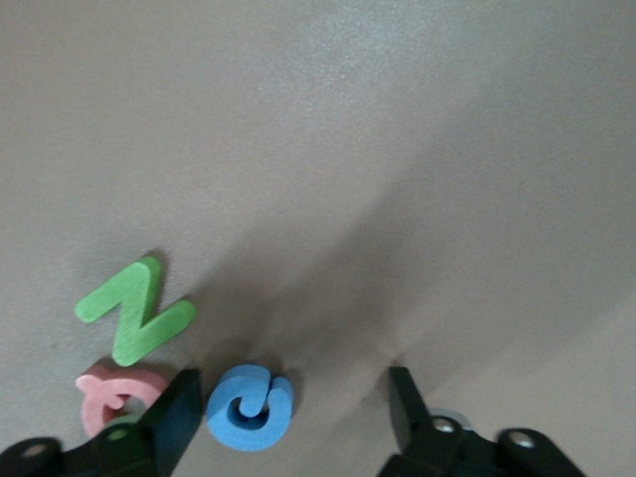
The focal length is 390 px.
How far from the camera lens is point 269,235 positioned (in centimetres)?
13.6

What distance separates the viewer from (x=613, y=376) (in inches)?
5.88

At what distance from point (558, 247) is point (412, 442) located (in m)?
0.09

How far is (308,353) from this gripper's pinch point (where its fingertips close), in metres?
0.03

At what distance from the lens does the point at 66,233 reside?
0.442 feet

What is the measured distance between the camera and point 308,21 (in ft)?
0.41

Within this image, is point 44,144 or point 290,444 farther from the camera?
point 290,444

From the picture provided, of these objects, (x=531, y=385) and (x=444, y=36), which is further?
(x=531, y=385)

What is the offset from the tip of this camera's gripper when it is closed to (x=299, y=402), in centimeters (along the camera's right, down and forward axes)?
(0.3, 0.3, -1.6)

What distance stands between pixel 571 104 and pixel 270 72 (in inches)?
4.07

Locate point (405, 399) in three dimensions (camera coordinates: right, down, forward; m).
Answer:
(0.028, 0.052, 0.126)

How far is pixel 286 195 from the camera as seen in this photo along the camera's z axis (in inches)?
5.28

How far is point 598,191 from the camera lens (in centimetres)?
13.6

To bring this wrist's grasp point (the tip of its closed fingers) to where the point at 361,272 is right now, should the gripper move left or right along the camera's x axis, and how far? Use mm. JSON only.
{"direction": "right", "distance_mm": 26}

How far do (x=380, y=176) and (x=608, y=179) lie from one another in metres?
0.08

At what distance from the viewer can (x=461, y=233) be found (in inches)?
5.42

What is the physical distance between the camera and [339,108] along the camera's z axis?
129mm

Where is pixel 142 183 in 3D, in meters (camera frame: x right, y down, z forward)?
(-0.061, -0.020, 0.132)

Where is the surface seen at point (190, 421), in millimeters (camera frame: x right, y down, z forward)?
(-48, 67, 141)

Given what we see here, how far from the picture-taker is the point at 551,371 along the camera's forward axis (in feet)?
0.49

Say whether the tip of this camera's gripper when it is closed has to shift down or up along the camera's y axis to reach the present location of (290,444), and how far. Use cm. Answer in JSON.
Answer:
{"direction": "down", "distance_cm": 2.1}

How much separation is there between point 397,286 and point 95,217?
4.32 inches

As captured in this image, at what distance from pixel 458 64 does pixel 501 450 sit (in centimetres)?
11.8

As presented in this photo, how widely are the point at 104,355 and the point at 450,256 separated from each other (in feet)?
0.44
